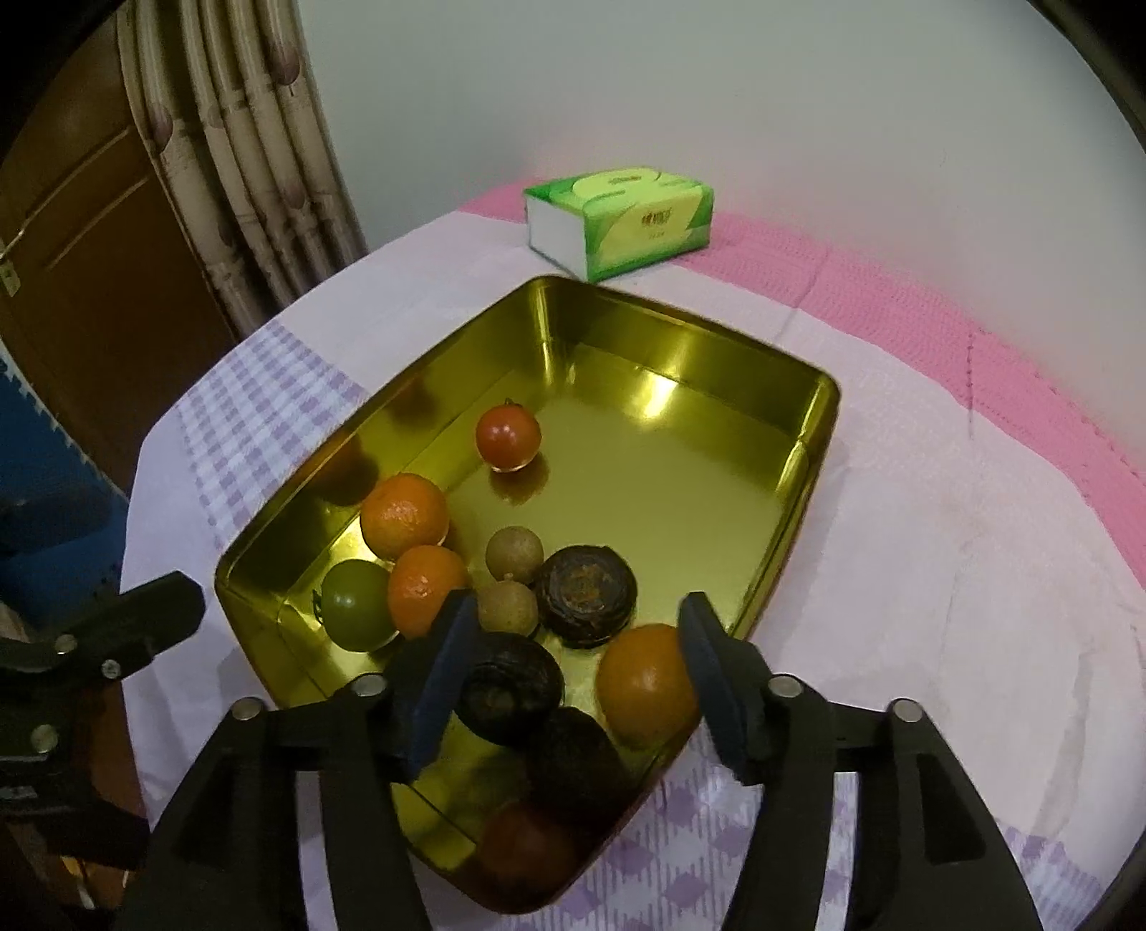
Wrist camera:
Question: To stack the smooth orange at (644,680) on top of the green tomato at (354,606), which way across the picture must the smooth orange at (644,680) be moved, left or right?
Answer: left

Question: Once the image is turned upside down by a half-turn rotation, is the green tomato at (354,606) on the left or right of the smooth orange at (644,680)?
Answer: right

